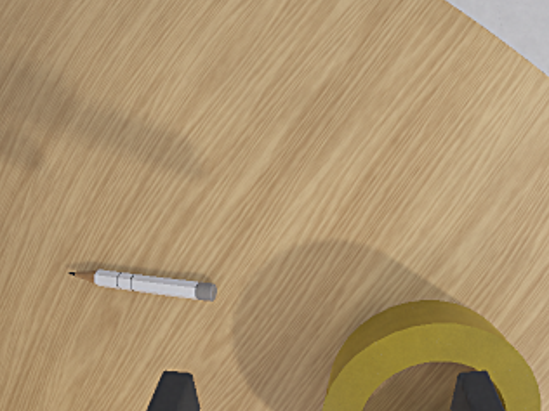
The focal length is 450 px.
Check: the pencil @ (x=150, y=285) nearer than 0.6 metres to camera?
yes

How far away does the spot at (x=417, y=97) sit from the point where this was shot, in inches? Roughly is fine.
It's roughly 9 inches from the lens.

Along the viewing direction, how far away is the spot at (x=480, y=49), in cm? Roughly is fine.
The camera is 23 centimetres from the spot at (x=480, y=49).

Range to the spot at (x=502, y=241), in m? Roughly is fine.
It's roughly 0.23 metres from the lens.

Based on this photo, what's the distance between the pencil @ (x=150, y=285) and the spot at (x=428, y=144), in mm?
They're about 181 millimetres apart.

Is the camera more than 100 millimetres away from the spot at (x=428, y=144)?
yes

